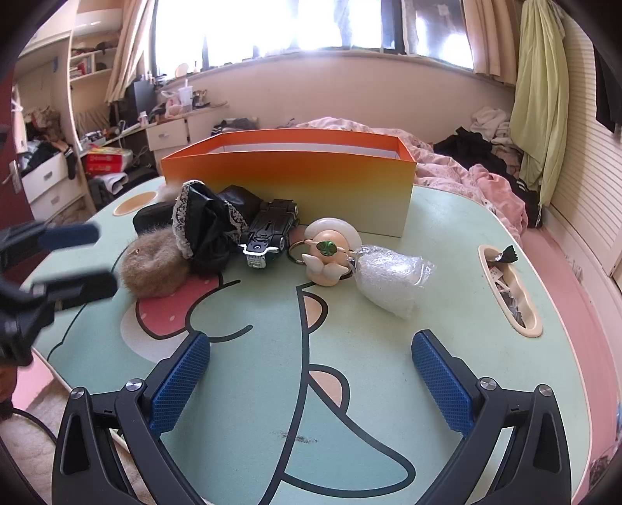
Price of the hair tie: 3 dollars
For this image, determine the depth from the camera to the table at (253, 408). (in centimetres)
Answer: Somewhere near 9.1 cm.
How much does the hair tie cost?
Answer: 3 dollars
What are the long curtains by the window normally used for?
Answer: Blocking light and giving privacy
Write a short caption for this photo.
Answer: Gripper over a cluttered bedroom table
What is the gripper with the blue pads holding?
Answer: The gripper isn't holding anything.
